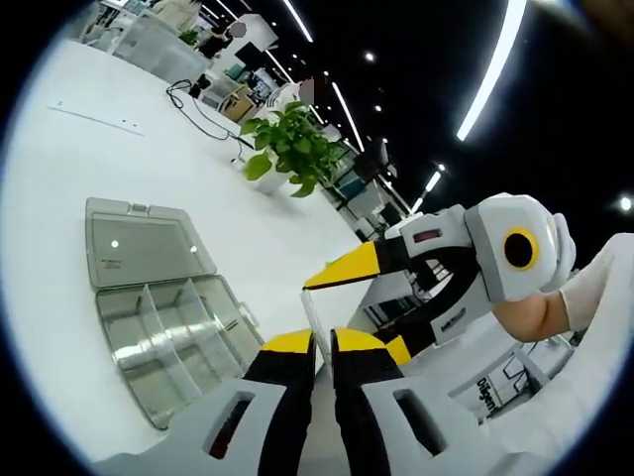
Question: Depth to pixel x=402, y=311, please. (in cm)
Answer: Around 270.7 centimeters.

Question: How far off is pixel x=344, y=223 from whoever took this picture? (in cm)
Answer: Close to 165.2 centimeters.

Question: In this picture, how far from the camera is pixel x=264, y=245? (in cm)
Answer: That's 45.3 centimeters.

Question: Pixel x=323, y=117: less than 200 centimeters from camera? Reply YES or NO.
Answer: NO

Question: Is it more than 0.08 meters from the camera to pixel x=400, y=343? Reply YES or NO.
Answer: YES

